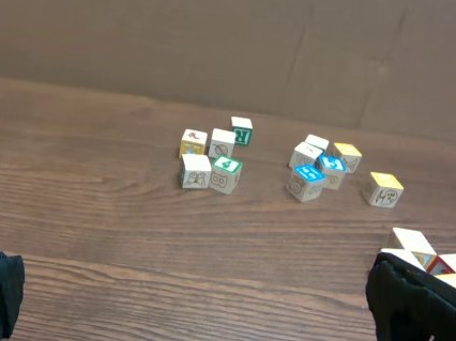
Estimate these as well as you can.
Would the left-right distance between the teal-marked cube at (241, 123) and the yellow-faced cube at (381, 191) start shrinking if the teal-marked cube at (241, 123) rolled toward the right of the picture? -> Yes
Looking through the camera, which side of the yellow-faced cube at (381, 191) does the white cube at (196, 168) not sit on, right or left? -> Right
